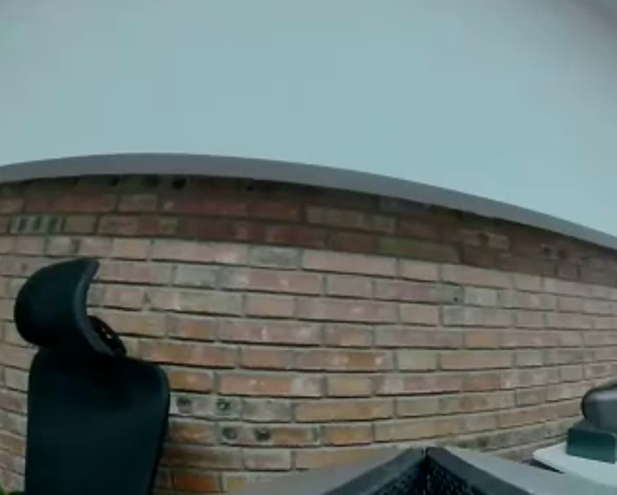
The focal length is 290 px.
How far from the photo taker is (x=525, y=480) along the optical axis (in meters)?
0.05

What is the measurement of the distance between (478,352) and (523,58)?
1.01 m

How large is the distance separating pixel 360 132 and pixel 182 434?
2.654ft

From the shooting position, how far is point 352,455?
0.60m

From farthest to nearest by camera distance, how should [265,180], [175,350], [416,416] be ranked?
1. [265,180]
2. [175,350]
3. [416,416]

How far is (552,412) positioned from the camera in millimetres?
580

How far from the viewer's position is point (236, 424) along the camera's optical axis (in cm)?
63.7

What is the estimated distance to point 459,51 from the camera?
76.0 cm

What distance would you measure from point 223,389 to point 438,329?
550mm

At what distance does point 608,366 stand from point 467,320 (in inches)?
25.87

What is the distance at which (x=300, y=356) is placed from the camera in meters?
0.68

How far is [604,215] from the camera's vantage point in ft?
2.04

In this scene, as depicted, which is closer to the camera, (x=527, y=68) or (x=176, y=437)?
(x=176, y=437)

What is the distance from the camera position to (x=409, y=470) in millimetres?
77

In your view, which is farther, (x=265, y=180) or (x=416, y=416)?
(x=265, y=180)

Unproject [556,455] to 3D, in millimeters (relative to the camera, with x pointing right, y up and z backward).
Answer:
(627, -564, -461)

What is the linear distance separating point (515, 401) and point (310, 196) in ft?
2.69

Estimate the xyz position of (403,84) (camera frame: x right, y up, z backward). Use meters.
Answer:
(0.215, 0.437, -0.715)

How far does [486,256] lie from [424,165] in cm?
33.6

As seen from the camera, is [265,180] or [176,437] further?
[265,180]

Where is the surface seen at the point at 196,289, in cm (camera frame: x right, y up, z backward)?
(-27.1, -9.2, -73.4)

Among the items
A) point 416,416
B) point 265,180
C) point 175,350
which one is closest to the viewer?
point 416,416

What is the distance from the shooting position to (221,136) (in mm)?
675
